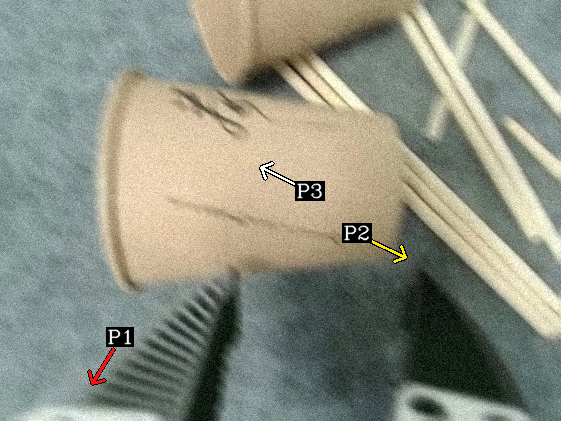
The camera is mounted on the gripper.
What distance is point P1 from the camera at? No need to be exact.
3 in.
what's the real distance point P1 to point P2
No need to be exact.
5 in.
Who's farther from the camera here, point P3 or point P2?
Point P2.
